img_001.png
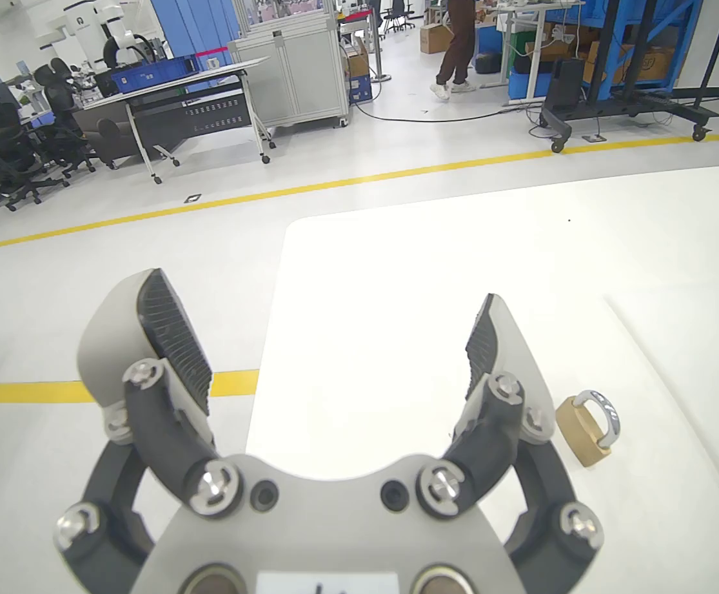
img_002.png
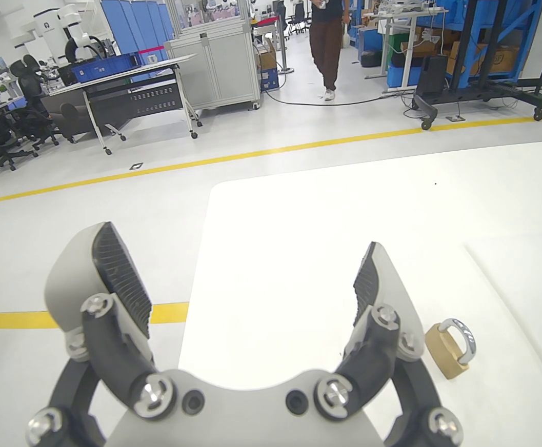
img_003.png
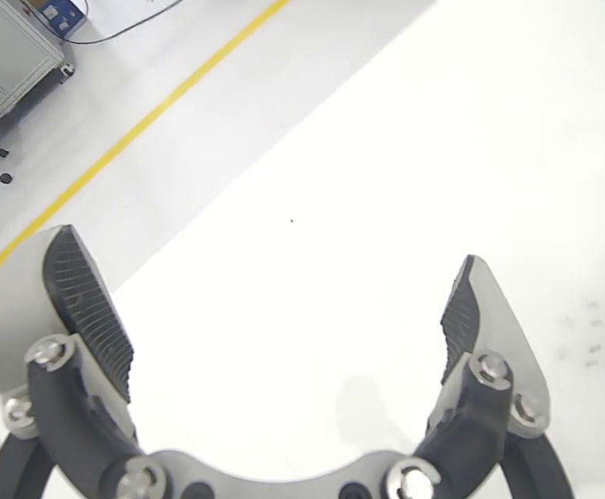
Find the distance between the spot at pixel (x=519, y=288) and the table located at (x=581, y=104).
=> roughly 0.18 meters
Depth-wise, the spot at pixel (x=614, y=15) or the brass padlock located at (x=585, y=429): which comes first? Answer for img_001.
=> the brass padlock located at (x=585, y=429)
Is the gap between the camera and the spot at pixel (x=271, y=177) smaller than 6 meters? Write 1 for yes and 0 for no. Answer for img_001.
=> 1
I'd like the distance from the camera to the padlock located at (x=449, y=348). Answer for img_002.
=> roughly 0.23 meters
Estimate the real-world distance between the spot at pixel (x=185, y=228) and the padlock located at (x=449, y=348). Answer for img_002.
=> roughly 1.44 meters
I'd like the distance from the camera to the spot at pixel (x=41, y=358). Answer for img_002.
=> roughly 0.93 meters
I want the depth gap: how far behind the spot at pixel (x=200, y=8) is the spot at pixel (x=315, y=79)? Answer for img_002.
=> roughly 1.09 meters
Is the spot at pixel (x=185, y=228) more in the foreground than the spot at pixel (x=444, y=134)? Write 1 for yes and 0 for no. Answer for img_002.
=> 1
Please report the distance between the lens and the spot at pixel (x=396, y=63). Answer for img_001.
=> roughly 4.42 meters
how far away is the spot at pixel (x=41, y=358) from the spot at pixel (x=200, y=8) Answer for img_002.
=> roughly 3.34 meters
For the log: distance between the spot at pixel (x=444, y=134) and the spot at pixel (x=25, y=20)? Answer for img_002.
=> roughly 5.02 meters
